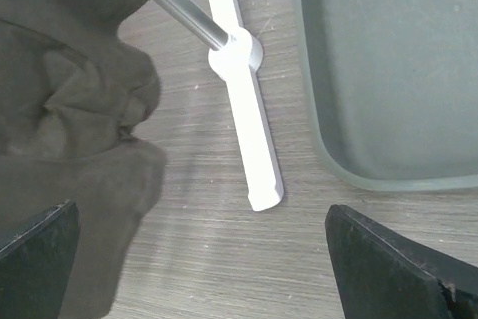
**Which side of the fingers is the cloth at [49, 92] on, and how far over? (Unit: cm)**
Left by 11.0 cm.

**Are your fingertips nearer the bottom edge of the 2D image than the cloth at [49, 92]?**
Yes.

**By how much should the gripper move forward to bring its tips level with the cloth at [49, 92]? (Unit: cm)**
Roughly 15.5 cm.

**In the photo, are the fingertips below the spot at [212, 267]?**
No.

